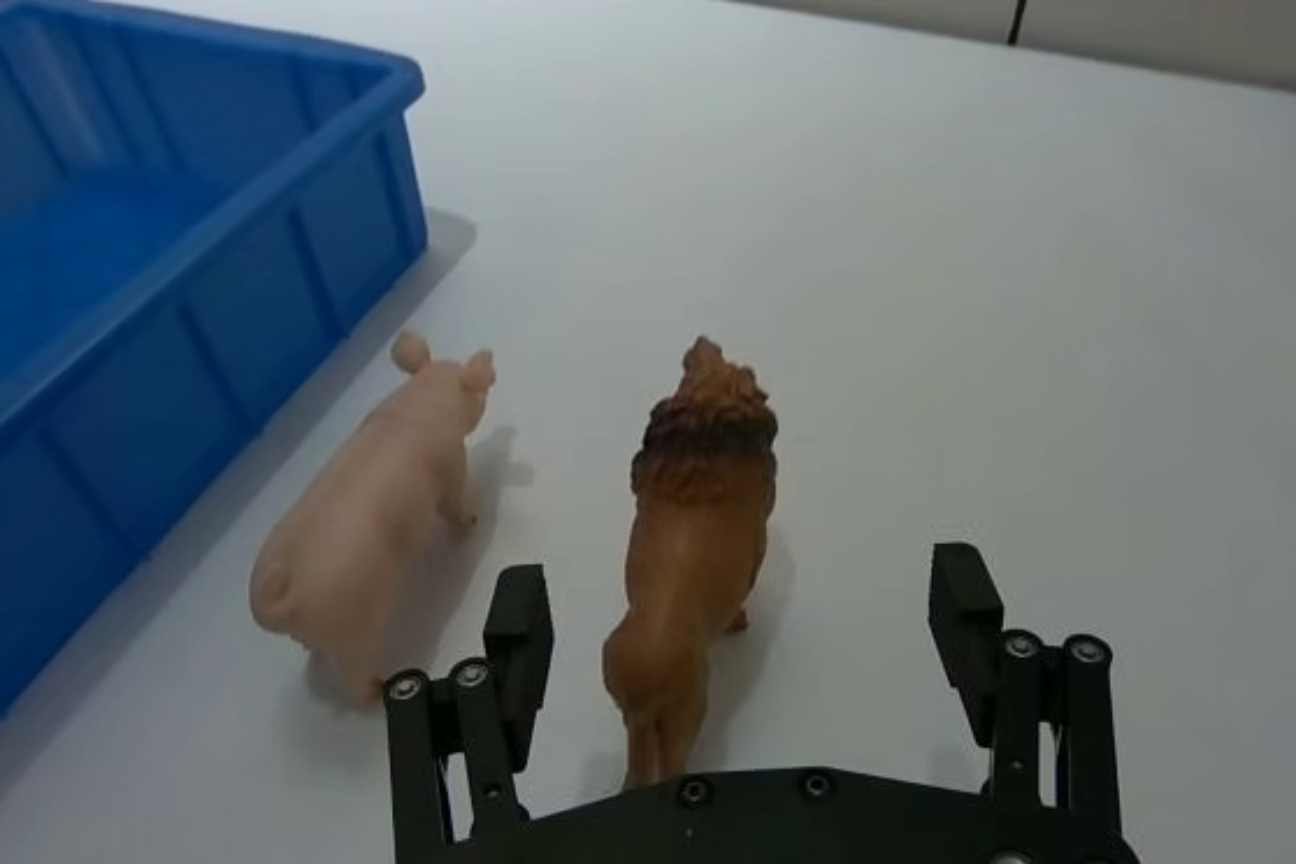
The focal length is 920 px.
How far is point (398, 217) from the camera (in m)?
0.33
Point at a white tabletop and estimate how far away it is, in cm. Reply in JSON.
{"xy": [1183, 254], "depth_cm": 35.0}
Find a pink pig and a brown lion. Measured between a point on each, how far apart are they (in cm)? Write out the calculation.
Pink pig: at (370, 521), depth ≈ 20.9 cm
Brown lion: at (697, 512), depth ≈ 19.7 cm
Offset across the image ≈ 7.5 cm
Depth offset = 20.9 - 19.7 = 1.2 cm
Total distance = √(offset across the image² + depth offset²) = √(7.5² + 1.2²) = 7.6 cm
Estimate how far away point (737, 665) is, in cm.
23.2
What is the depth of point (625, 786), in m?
0.20
